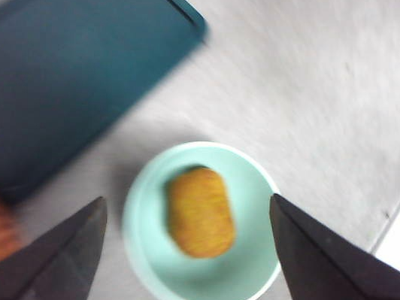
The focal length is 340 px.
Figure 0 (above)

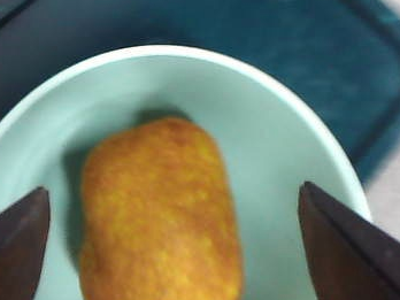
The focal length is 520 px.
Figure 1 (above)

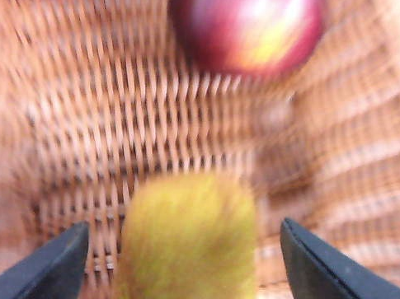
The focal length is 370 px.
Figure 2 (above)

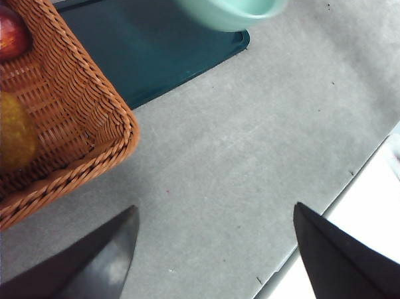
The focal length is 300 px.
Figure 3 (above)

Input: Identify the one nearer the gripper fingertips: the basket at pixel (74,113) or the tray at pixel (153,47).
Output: basket
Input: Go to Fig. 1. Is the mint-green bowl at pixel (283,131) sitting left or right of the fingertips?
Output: right
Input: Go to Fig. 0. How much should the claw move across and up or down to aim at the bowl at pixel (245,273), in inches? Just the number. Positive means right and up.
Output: (+1.7, -5.4)
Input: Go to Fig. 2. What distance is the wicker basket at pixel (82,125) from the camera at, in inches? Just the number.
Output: 7.2
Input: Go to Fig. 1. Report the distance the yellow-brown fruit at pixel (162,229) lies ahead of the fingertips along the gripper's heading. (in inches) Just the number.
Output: 1.2
